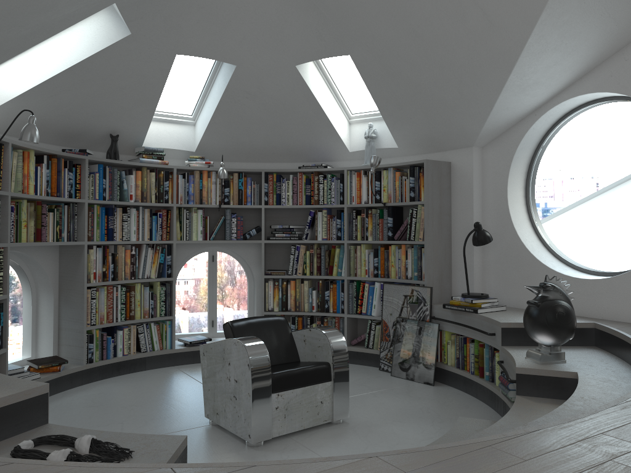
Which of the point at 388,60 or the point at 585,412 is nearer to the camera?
the point at 585,412

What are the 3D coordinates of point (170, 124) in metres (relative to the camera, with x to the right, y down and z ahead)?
(-1.54, -1.02, 5.82)

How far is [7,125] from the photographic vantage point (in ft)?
14.5

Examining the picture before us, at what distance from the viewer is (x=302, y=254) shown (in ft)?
19.4

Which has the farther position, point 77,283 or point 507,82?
point 77,283

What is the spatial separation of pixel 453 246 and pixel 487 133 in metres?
1.12

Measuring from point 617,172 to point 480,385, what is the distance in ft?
105

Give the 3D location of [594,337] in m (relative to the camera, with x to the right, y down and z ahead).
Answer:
(2.06, 0.87, 4.03)

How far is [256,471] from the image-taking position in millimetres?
1501

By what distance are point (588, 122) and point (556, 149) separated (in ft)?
7.64

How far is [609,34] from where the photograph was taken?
3.89m

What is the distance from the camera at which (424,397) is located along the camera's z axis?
450cm

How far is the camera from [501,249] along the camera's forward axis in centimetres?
498

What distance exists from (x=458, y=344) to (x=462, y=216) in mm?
1215

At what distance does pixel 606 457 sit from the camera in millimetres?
1597

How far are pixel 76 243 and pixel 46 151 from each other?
841mm

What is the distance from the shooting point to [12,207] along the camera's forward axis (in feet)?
13.7

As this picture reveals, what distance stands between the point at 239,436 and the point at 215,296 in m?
2.82

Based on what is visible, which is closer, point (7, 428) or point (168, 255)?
point (7, 428)

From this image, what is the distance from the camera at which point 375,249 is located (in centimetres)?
562

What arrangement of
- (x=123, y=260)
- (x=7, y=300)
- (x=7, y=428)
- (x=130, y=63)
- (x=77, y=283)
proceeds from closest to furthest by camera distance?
(x=7, y=428)
(x=7, y=300)
(x=130, y=63)
(x=77, y=283)
(x=123, y=260)

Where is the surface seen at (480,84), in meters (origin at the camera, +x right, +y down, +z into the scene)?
(1.31, -1.08, 4.34)

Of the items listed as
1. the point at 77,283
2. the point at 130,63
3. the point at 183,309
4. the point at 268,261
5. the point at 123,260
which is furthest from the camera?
the point at 183,309
